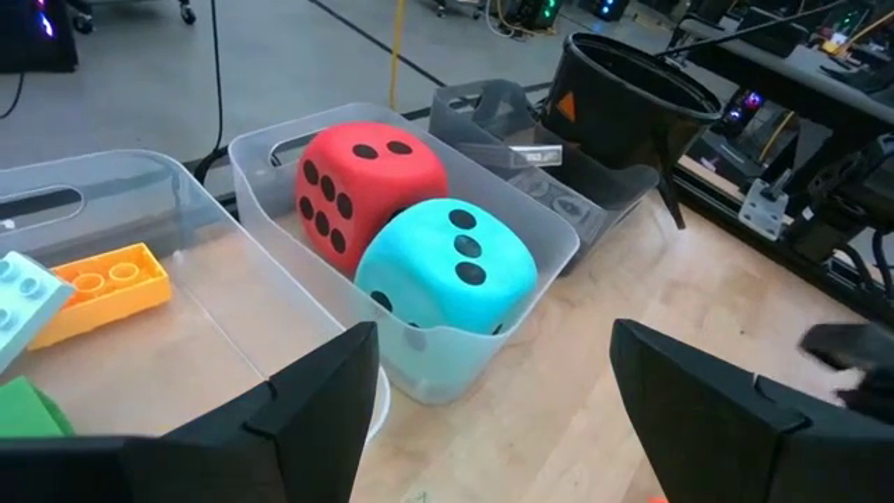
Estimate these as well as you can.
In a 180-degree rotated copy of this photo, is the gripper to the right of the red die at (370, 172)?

No

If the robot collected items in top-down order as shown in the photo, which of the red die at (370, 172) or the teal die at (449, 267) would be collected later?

The teal die

